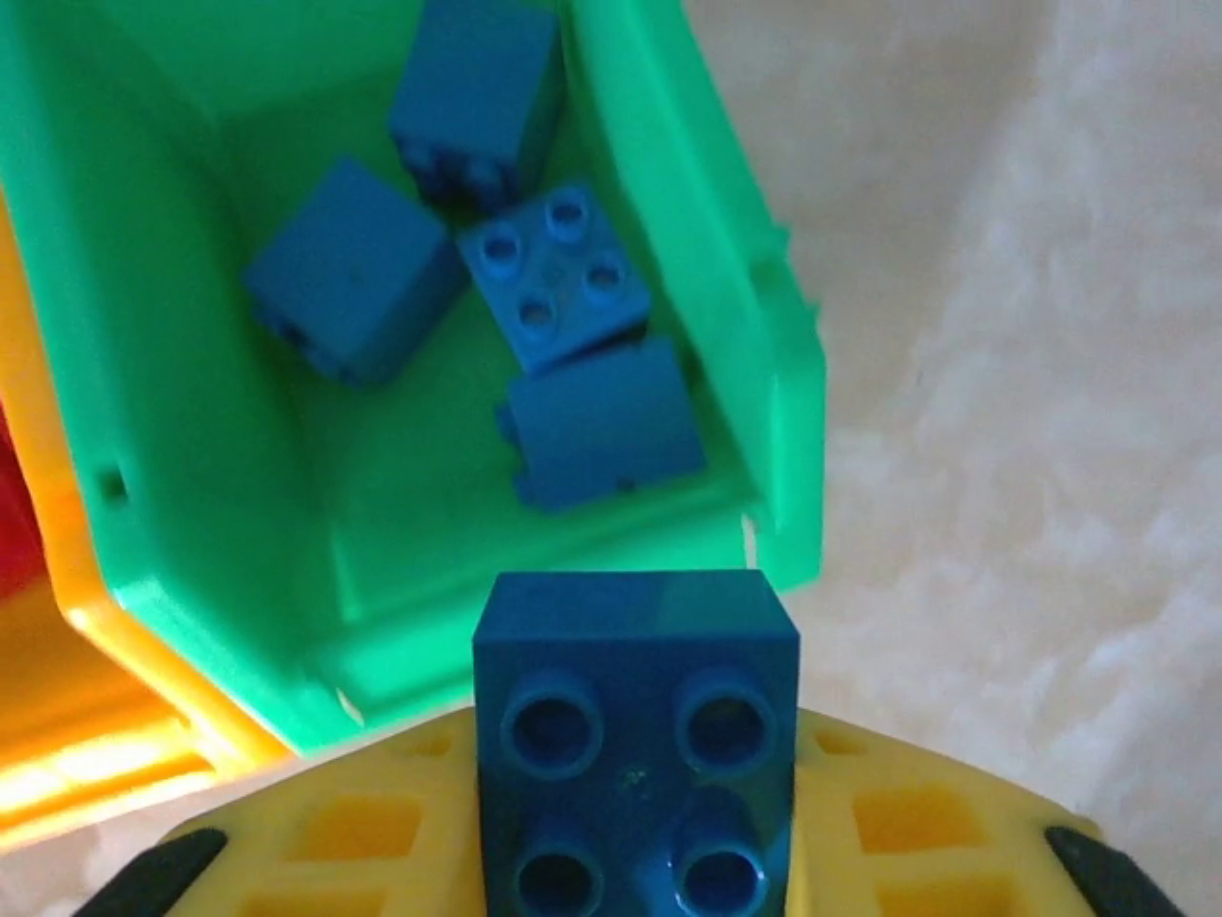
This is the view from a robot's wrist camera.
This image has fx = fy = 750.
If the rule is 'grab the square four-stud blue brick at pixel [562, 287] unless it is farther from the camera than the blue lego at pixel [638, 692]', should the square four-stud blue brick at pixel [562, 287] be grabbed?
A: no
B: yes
A: no
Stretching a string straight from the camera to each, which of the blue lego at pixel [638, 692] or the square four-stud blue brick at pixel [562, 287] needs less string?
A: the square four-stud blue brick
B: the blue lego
B: the blue lego
